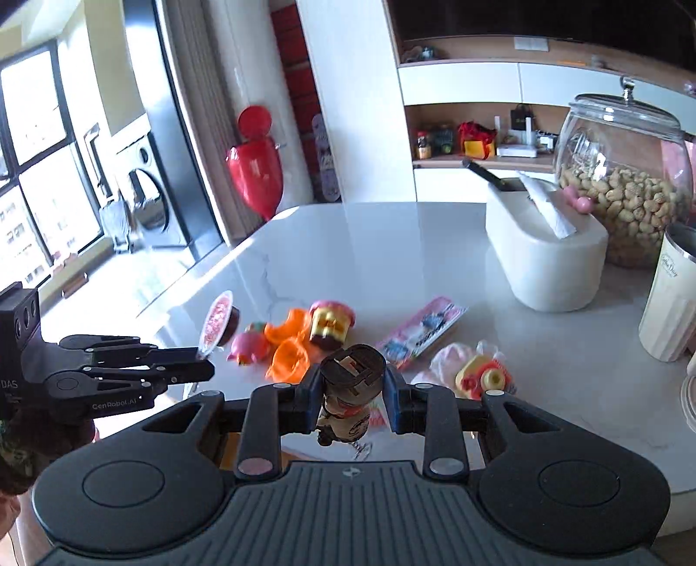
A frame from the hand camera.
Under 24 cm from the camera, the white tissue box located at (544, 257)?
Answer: No
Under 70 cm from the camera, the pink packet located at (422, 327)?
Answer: Yes
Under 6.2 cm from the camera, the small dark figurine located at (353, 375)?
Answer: No
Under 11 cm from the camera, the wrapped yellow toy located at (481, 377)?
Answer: No
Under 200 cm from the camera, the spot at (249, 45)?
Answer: Yes
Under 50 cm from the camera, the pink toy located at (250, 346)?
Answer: Yes
